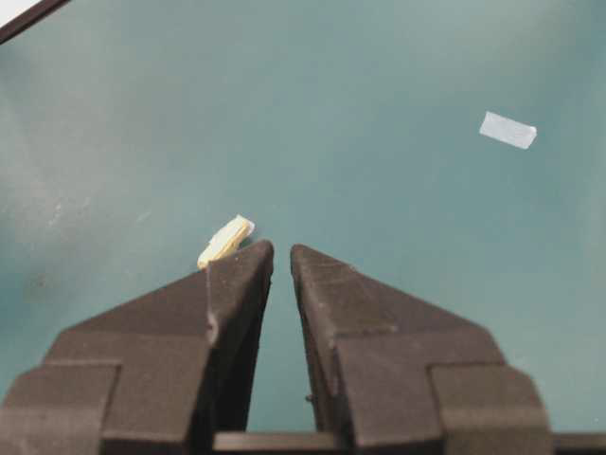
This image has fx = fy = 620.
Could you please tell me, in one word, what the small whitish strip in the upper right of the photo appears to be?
Tape
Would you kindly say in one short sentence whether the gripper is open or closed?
The gripper is open, with a gap between its fingers.
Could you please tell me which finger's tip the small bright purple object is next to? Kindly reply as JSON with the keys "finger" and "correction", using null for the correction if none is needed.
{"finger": "left", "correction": "The small object is pale yellow, not bright purple."}
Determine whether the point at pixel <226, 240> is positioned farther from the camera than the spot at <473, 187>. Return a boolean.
False
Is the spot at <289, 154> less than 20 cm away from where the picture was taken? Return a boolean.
False
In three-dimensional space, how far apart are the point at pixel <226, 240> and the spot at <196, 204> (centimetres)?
2.6
